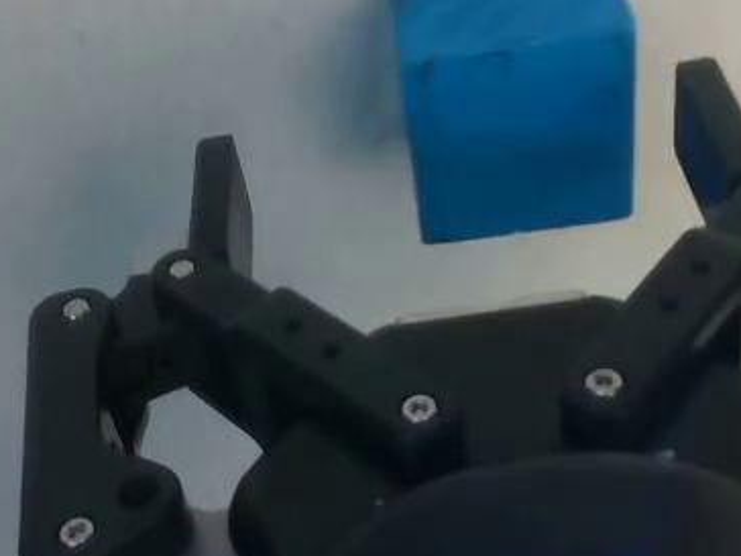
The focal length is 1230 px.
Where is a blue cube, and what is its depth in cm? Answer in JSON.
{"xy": [518, 80], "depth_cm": 26.1}
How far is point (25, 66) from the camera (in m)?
0.319
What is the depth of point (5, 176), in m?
0.341
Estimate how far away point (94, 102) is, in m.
0.326
